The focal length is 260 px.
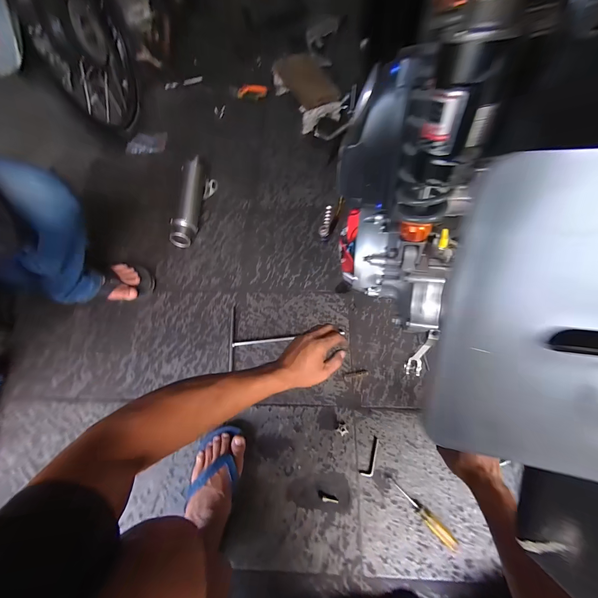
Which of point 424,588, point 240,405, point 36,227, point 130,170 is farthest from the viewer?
point 130,170

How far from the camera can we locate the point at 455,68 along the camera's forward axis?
17.6 cm

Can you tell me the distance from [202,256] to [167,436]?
1.905ft

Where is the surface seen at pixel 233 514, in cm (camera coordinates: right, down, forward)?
(-13.2, 43.6, 52.4)

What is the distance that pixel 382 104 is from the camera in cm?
29.3

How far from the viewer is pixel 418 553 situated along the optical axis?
505 millimetres

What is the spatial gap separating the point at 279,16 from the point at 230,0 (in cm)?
22.9

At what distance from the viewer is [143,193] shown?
88.0cm

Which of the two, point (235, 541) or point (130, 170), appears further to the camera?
point (130, 170)

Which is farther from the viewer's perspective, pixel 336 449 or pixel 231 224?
pixel 231 224

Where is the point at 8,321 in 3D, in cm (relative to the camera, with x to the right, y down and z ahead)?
(-54.6, 4.2, 48.7)

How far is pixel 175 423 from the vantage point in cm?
31.2

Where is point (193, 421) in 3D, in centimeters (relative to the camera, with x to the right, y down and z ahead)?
(-13.2, 15.3, 32.4)

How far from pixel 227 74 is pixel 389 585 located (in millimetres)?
1760

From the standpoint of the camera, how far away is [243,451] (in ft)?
1.83

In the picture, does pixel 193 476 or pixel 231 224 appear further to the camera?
pixel 231 224

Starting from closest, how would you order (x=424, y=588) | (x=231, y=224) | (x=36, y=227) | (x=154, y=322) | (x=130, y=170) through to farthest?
(x=36, y=227) → (x=424, y=588) → (x=154, y=322) → (x=231, y=224) → (x=130, y=170)

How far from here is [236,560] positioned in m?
0.50

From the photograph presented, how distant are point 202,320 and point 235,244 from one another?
25.5 cm

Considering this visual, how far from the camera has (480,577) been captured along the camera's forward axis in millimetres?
491

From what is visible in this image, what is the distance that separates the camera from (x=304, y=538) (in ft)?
1.69

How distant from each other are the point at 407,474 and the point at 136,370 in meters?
0.68

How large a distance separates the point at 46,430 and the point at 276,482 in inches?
21.81
